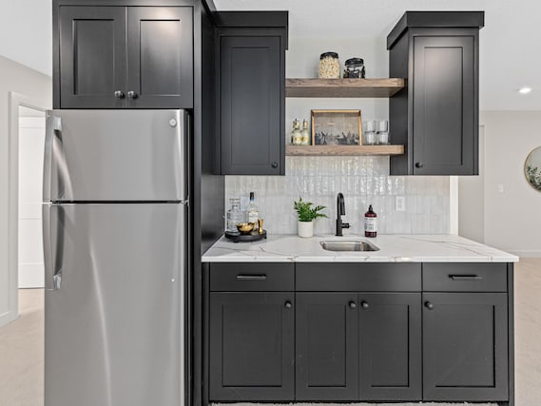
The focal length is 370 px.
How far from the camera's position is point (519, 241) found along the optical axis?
242 inches

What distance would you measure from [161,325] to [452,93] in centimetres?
224

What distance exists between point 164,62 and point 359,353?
1869 millimetres

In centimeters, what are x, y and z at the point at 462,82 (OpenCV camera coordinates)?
(124, -78, 240)

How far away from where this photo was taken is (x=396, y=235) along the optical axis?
2767mm

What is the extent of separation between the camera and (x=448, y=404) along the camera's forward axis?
209 centimetres

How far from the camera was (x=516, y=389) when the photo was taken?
2.29m

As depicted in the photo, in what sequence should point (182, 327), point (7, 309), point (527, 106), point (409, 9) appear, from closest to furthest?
point (182, 327), point (409, 9), point (7, 309), point (527, 106)

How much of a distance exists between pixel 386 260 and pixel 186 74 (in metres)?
1.44

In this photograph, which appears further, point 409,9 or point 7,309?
point 7,309

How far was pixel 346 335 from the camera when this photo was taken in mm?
2005

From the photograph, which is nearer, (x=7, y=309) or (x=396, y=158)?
(x=396, y=158)

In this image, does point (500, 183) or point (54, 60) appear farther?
point (500, 183)

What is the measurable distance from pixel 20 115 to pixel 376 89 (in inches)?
160

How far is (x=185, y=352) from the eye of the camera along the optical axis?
191 cm

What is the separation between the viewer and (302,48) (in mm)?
2837

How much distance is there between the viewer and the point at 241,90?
2.35 m

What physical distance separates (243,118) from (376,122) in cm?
100

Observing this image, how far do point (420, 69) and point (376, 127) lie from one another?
475 mm

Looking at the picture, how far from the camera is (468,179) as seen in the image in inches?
240

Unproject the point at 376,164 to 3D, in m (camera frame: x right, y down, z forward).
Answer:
(0.81, -0.30, 2.82)

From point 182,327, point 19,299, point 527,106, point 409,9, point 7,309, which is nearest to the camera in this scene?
point 182,327

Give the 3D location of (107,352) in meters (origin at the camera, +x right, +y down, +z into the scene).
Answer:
(-0.81, 0.75, 1.84)
